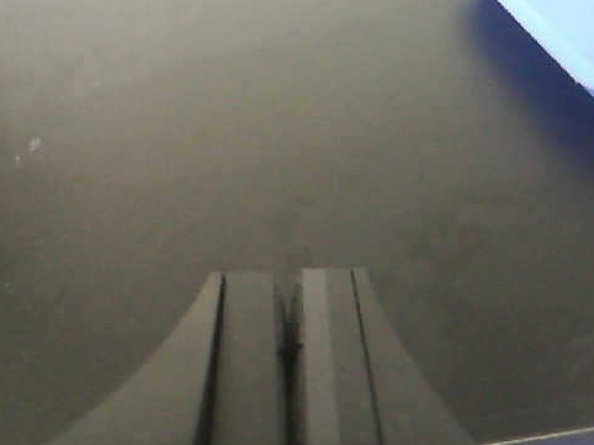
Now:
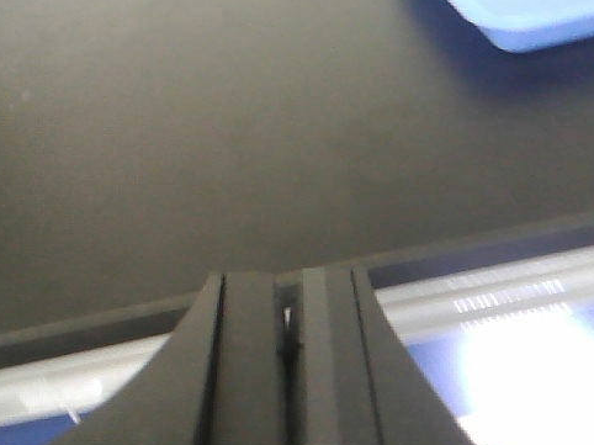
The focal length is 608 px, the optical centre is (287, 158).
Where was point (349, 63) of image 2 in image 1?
[419, 121]
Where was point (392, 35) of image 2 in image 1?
[469, 85]
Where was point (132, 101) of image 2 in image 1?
[158, 159]
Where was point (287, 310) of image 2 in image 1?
on the gripper
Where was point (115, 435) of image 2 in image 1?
on the gripper
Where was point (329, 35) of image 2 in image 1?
[391, 81]
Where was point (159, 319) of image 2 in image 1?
out of view
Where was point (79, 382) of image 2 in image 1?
out of view
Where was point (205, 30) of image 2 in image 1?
[242, 67]
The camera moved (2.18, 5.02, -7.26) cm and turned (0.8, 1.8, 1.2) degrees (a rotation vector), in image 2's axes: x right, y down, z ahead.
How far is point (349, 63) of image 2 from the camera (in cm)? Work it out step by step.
Same point in image 1: (419, 121)
Lens distortion: small
Without the rotation = (419, 121) rotated by (-0.8, -1.8, -1.2) degrees = (398, 127)
Disparity in y = 127 - 63 = 64 px
Pixels from centre = 127 - 158 = -31 px
Depth = (focal length * move down - pixels from centre * move ahead) / disparity = (608 * 5.02 - (-31) * (-7.26)) / 64 = (3052.16 - 225.06) / 64 = 2827.1 / 64 = 44.2 cm
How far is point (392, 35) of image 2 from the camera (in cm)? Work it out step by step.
Same point in image 1: (469, 85)
Lens distortion: small
Without the rotation = (469, 85) rotated by (-0.8, -1.8, -1.2) degrees = (447, 91)
Disparity in y = 91 - 35 = 56 px
Pixels from centre = 91 - 158 = -67 px
Depth = (focal length * move down - pixels from centre * move ahead) / disparity = (608 * 5.02 - (-67) * (-7.26)) / 56 = (3052.16 - 486.42) / 56 = 2565.74 / 56 = 45.8 cm
